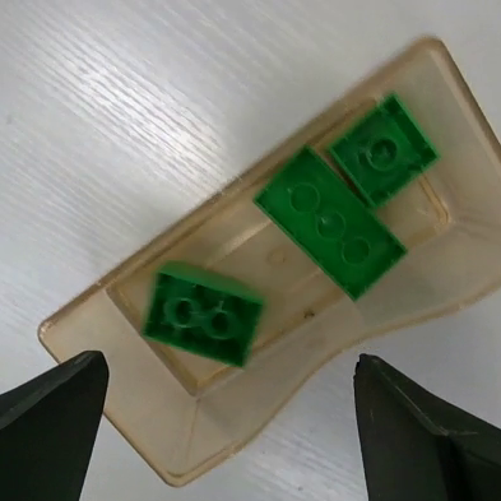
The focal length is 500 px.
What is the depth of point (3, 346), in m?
0.244
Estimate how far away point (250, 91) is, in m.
0.209
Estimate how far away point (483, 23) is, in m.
0.200
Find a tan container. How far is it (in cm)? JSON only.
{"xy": [473, 232], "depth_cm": 21.5}
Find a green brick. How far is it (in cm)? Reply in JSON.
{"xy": [314, 207], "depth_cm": 21.3}
